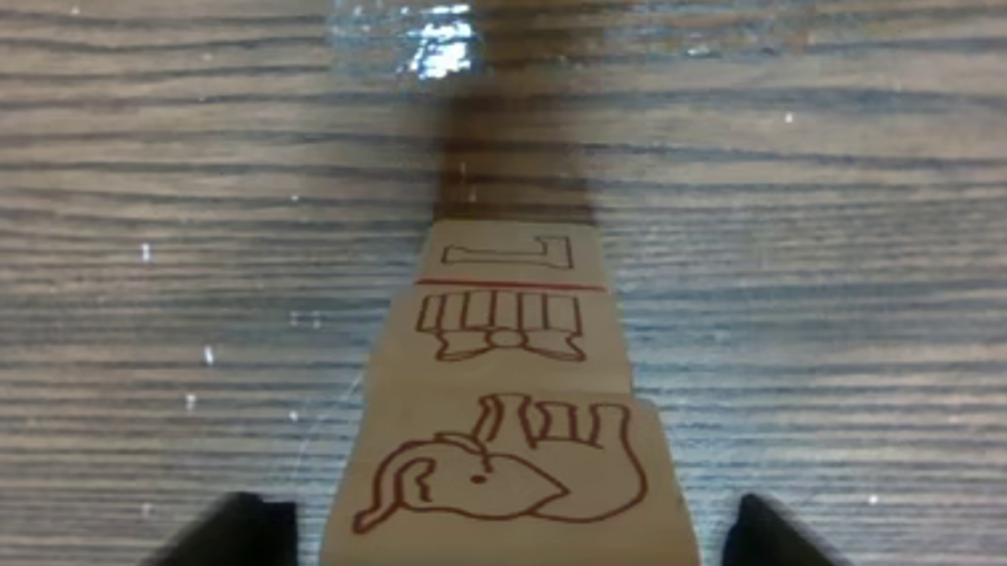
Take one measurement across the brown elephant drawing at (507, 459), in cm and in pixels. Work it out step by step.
Physical size: about 2.4 cm
Endpoints: (380, 465), (633, 454)
Size in the image = sqrt((633 - 380)^2 + (465 - 454)^2) = 253 px
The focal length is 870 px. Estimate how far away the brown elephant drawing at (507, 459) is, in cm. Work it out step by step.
Depth = focal length * physical size / size in the image = 870 * 2.4 / 253 = 8.3 cm
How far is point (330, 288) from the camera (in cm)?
15.8
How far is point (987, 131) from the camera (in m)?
0.14
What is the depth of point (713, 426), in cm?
16.2
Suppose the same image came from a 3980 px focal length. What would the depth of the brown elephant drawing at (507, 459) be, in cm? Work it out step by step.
Depth = focal length * physical size / size in the image = 3980 * 2.4 / 253 = 37.8 cm
